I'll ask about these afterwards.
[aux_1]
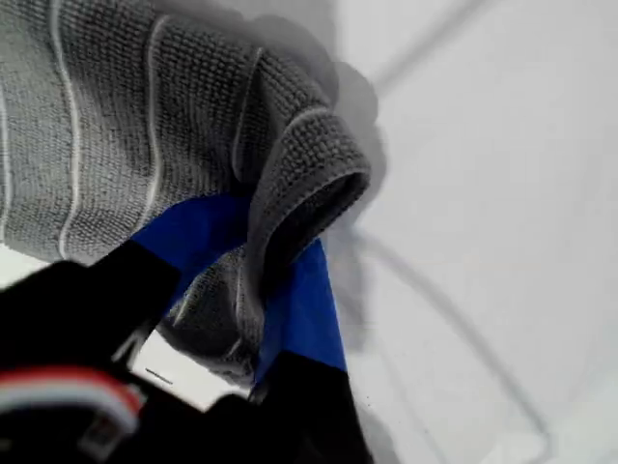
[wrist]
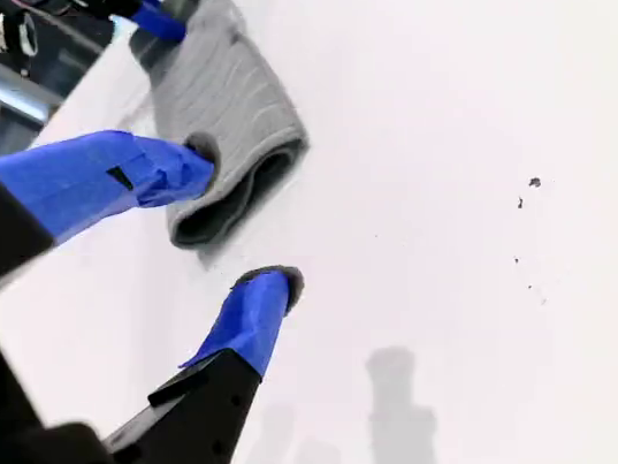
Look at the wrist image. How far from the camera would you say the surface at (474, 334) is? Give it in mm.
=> 178 millimetres
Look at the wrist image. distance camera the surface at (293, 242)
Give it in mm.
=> 261 millimetres
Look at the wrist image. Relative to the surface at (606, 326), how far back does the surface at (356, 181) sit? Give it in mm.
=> 93 millimetres
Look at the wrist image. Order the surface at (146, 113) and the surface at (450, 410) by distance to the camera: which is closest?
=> The surface at (450, 410)
